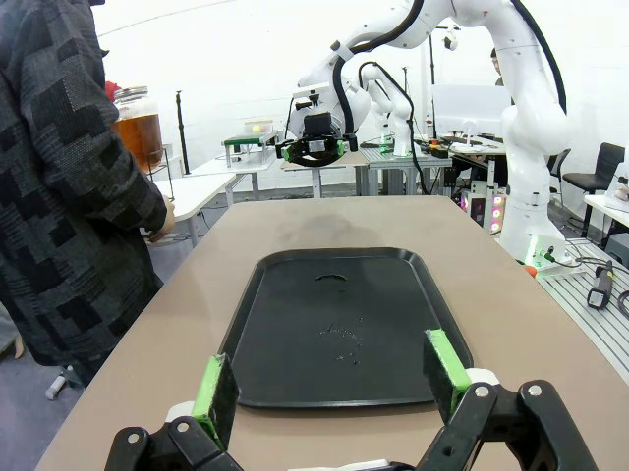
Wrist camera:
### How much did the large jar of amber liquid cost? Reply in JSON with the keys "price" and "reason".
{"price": null, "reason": "The photo doesn't show what the jar cost, so I can't tell."}

### Compute the depth of pixel (130, 291) in camera coordinates. A rough figure will do.
around 54 centimetres

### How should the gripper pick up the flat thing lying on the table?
Grip it by its raised rim and keep it level.

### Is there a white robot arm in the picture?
Yes, there is.

### Compared with the black tray at (339, 324), is pixel (343, 205) farther from the camera? Reply YES or NO.
YES

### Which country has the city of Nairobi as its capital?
Kenya

